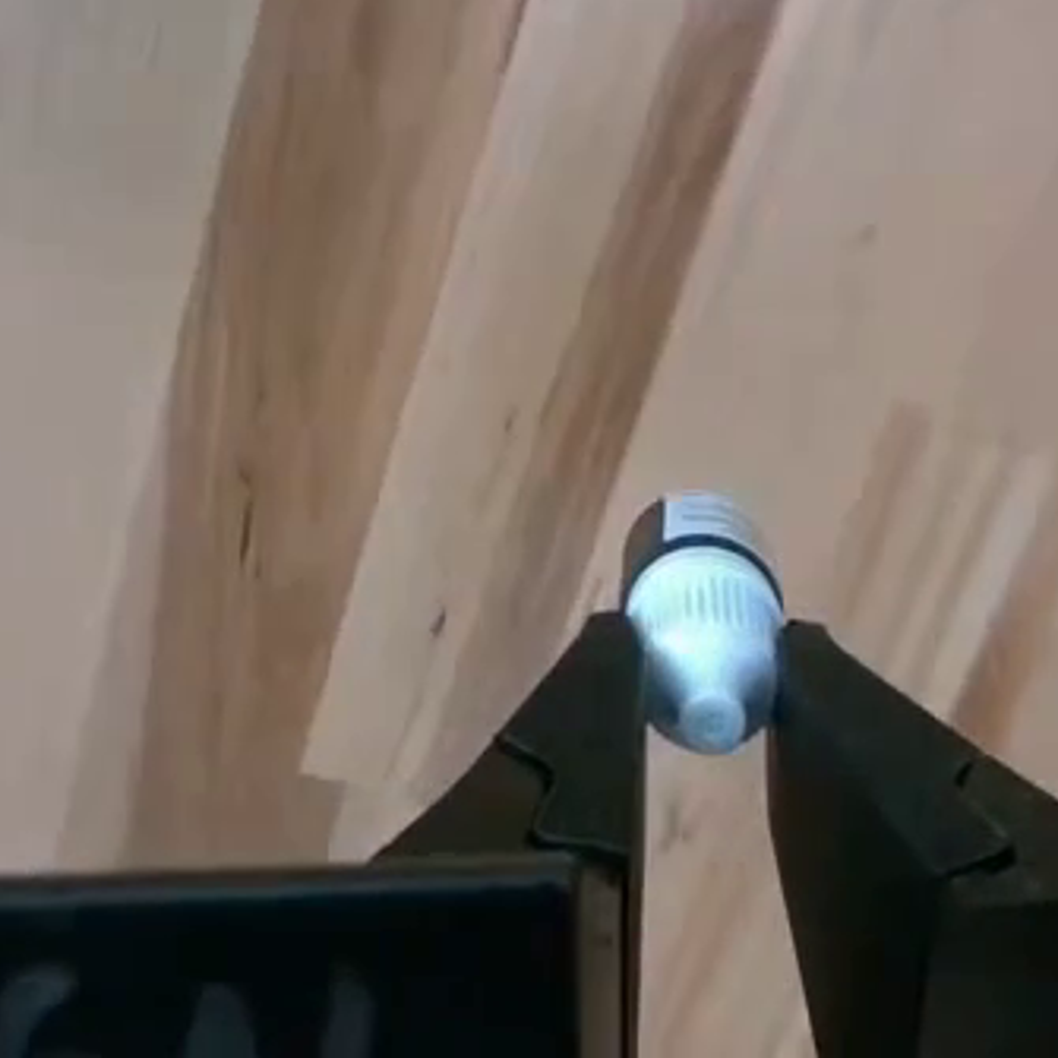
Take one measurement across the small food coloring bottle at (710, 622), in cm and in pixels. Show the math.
Actual span: about 1.6 cm
Endpoints: (640, 637), (783, 607)
Span in the image = sqrt((783 - 640)^2 + (637 - 607)^2) = 146 px
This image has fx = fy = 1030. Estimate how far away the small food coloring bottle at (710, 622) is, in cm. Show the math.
Distance from the camera = focal length * actual span / span in the image = 1030 * 1.6 / 146 = 11.3 cm
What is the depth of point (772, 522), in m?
0.21
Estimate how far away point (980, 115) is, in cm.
19.9
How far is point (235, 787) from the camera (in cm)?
21.8
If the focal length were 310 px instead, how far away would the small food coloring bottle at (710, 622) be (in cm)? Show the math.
Distance from the camera = focal length * actual span / span in the image = 310 * 1.6 / 146 = 3.4 cm
